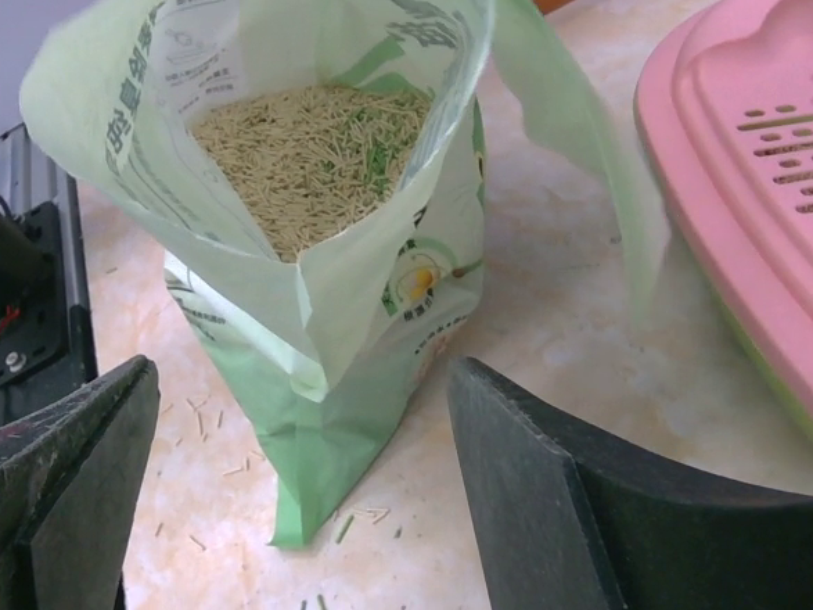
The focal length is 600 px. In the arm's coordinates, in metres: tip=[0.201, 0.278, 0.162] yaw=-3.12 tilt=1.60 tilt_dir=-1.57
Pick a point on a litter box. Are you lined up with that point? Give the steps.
Litter box: pixel (773, 92)
Spot straight below the gripper: (433, 559)
Gap right in the picture ≈ 0.160 m
Gap up in the picture ≈ 0.108 m
Picture right, in the arm's axes = (cos(yaw), sin(yaw)) = (cos(-3.12), sin(-3.12)) = (-1.000, -0.022)
Picture up, in the arm's axes = (-sin(yaw), cos(yaw)) = (0.022, -1.000)
Move = gap right × picture right + gap up × picture up = 0.160 × (-1.000, -0.022) + 0.108 × (0.022, -1.000) = (-0.158, -0.112) m
Goal = tip + move = (0.201, 0.278) + (-0.158, -0.112) = (0.043, 0.166) m
Distance to move = √((-0.158)² + (-0.112)²) = 0.194 m
Lined up (within 0.02 m)? 0.194 ≥ 0.02, so no
